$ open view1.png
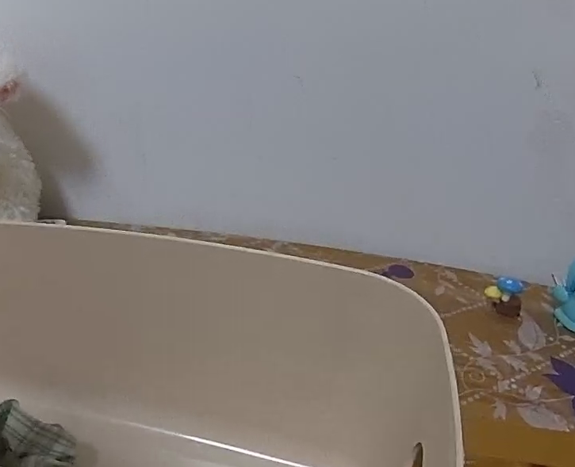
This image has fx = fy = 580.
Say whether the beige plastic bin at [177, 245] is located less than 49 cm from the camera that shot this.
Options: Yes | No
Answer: Yes
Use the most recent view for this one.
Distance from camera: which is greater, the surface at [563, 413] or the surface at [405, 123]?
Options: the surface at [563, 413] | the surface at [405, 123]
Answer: the surface at [405, 123]
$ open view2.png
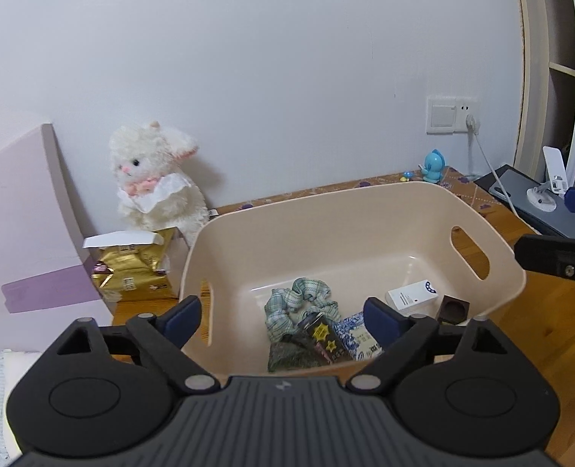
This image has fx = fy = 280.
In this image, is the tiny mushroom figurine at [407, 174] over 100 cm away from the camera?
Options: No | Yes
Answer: No
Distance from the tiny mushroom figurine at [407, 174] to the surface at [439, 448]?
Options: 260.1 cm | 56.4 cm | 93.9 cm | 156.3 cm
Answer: 56.4 cm
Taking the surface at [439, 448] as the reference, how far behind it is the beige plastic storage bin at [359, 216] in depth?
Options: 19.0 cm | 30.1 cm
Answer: 30.1 cm
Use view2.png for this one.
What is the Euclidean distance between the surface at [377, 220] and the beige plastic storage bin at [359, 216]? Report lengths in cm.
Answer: 2.6 cm
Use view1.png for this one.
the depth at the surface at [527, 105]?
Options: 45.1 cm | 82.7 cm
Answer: 45.1 cm
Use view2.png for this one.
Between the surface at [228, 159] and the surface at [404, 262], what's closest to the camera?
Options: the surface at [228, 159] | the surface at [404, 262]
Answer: the surface at [404, 262]
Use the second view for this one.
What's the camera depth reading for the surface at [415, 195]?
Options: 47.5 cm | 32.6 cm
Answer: 32.6 cm
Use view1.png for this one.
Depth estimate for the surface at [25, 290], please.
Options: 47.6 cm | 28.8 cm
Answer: 28.8 cm
